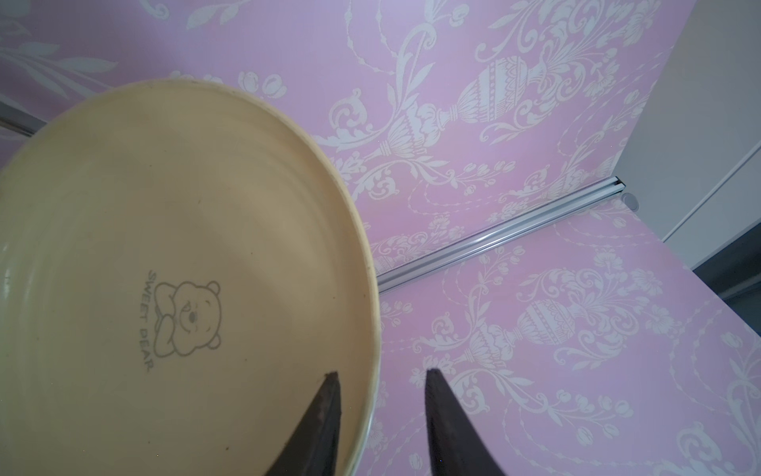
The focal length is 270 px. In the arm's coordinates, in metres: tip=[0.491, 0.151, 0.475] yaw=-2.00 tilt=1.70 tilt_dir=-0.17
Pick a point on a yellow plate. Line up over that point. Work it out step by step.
Yellow plate: at (188, 291)
Going straight down, the gripper lands at: (371, 391)
Offset right in the picture ≈ -0.059 m
Offset up in the picture ≈ 0.039 m
Picture right, in the arm's axes = (cos(yaw), sin(yaw)) = (cos(-2.00), sin(-2.00)) = (-0.416, -0.909)
Picture up, in the arm's axes = (-sin(yaw), cos(yaw)) = (0.909, -0.416)
Move = offset right × picture right + offset up × picture up = -0.059 × (-0.416, -0.909) + 0.039 × (0.909, -0.416) = (0.060, 0.037) m
New position = tip + move = (0.491, 0.151) + (0.060, 0.037) = (0.551, 0.188) m
Distance to move = √(0.060² + 0.037²) = 0.070 m
Already lined up (within 0.02 m)? 0.070 ≥ 0.02, so no
